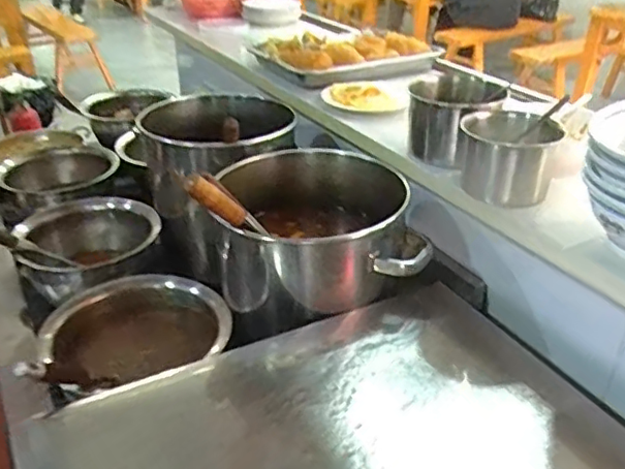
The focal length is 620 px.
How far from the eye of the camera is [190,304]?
101.2 cm

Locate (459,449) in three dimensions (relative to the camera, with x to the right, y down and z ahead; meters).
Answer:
(0.161, 0.237, 0.680)

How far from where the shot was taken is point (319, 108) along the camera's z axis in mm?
1181

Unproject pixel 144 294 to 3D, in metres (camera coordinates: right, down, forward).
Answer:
(-0.273, 0.098, 1.002)

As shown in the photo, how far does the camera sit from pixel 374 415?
27.99 inches

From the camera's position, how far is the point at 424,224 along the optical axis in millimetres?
1138

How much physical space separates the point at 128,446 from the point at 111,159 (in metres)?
0.944

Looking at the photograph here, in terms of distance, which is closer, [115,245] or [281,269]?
[281,269]

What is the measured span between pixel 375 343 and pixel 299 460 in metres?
0.215

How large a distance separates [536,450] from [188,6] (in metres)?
1.533

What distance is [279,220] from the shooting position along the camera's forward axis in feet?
3.453

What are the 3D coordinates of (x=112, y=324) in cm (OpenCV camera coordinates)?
(-32.0, 14.4, 98.7)

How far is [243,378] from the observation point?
77.4 cm

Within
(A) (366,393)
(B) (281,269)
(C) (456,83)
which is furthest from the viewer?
(C) (456,83)

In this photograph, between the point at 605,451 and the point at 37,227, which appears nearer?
the point at 605,451

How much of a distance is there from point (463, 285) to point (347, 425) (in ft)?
1.382

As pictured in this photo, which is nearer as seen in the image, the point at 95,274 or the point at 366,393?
the point at 366,393

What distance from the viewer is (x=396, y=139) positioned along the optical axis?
1.045 meters

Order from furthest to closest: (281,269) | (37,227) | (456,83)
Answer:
(37,227)
(456,83)
(281,269)

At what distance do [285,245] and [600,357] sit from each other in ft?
1.540

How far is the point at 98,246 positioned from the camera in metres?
1.279

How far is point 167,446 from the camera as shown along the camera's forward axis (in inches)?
26.77

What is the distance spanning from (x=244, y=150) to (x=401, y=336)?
46.0 cm
